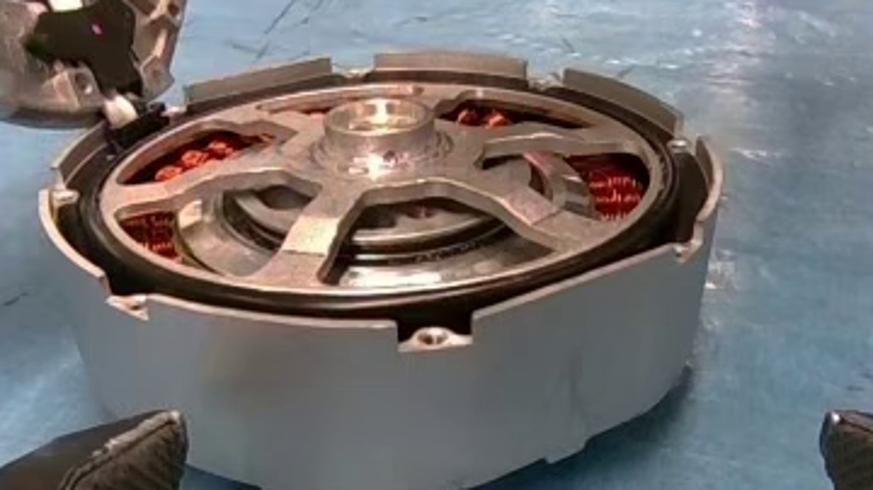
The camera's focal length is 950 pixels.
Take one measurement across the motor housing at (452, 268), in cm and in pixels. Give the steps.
Physical size: about 8.0 cm
Edge pixels: (73, 308), (712, 242)
Size in the image = sqrt((712 - 73)^2 + (308 - 242)^2) = 642 px
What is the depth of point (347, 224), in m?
0.121
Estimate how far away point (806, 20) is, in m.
0.296
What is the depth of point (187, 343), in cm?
10.6
